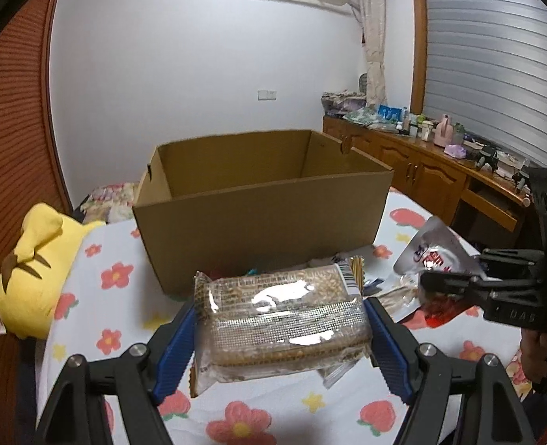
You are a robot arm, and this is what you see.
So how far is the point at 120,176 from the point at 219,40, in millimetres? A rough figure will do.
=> 1419
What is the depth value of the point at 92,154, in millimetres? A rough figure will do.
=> 1603
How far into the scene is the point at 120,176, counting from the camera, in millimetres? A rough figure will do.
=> 1806
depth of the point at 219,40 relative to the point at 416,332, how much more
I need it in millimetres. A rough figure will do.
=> 1323
